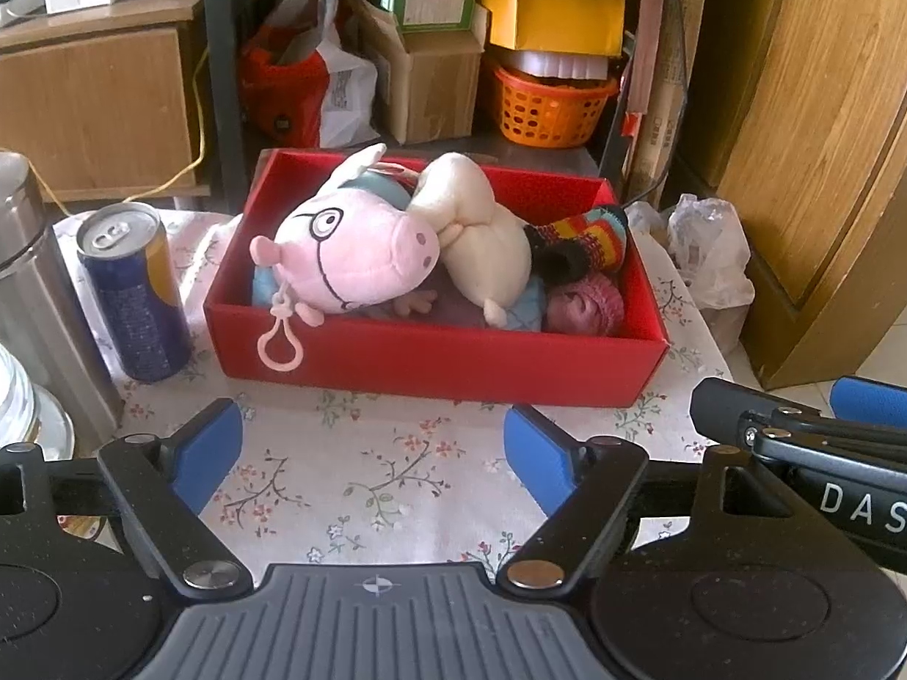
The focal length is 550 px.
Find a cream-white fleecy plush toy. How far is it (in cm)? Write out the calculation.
Pixel: (486, 256)
Edge pixels: (423, 171), (520, 294)
Size in pixels = √((520 - 423)² + (294 - 171)²) = 157 px
Actual size ≈ 9.7 cm
Depth = focal length · actual size / size in pixels = 550 · 9.7 / 157 = 34.0 cm
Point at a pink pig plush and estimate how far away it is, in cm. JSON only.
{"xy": [347, 249], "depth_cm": 27.6}
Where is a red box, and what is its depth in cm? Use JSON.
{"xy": [351, 352], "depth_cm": 32.8}
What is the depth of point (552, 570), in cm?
6.0
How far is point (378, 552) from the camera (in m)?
0.279
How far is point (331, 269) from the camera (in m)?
0.283
